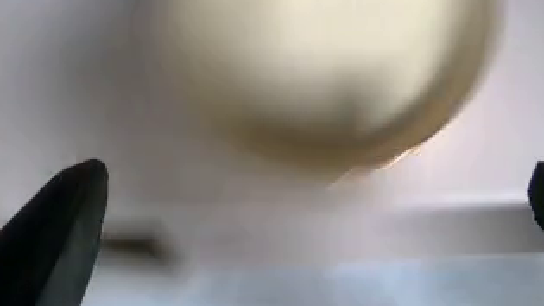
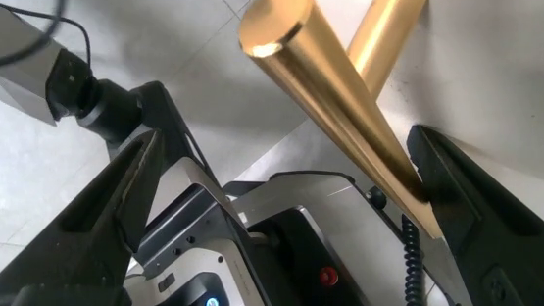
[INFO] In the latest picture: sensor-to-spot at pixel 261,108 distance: 0.874 m
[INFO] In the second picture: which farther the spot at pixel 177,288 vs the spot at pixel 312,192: the spot at pixel 312,192
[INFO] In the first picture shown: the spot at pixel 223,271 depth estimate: 0.671 m
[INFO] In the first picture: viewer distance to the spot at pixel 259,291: 0.656 m
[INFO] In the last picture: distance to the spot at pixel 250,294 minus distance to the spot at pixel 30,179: -0.350 m
